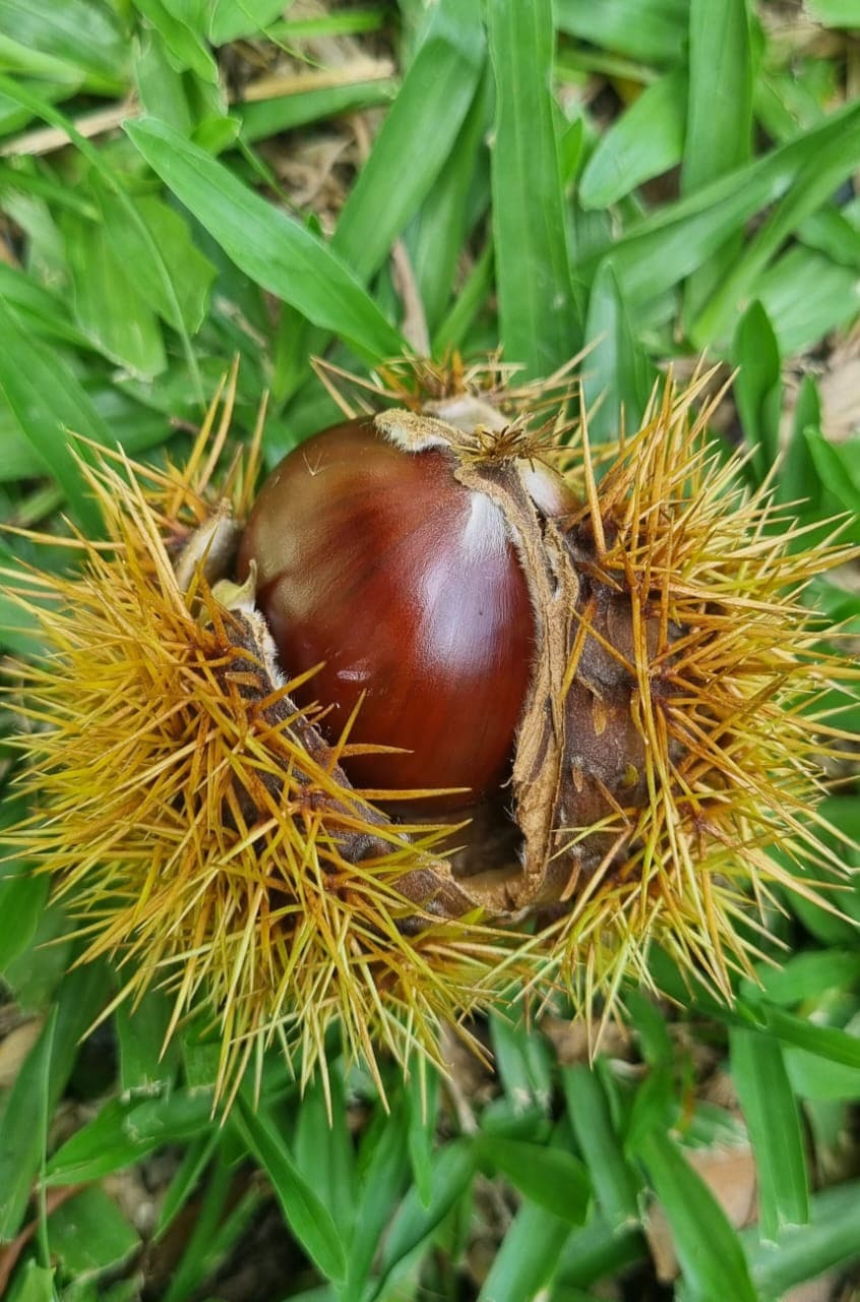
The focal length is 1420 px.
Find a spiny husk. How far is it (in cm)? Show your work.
Location: (657, 698)
Endpoints: (657, 391), (683, 968)
Size in pixels = sqrt((683 - 657)^2 + (968 - 391)^2) = 578 px
Actual size: about 4.9 cm
Depth = focal length * actual size / size in pixels = 1420 * 4.9 / 578 = 12.0 cm
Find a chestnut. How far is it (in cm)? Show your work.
Location: (397, 609)
Endpoints: (319, 433), (479, 797)
Size in pixels = sqrt((479 - 319)^2 + (797 - 433)^2) = 398 px
Actual size: about 3.2 cm
Depth = focal length * actual size / size in pixels = 1420 * 3.2 / 398 = 11.4 cm
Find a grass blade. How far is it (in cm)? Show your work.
Location: (265, 241)
Endpoints: (125, 124), (393, 353)
Size in pixels = sqrt((393 - 125)^2 + (353 - 124)^2) = 353 px
Actual size: about 3.5 cm
Depth = focal length * actual size / size in pixels = 1420 * 3.5 / 353 = 14.1 cm
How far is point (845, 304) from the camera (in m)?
0.16
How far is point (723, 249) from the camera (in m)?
0.16
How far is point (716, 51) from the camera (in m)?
0.15
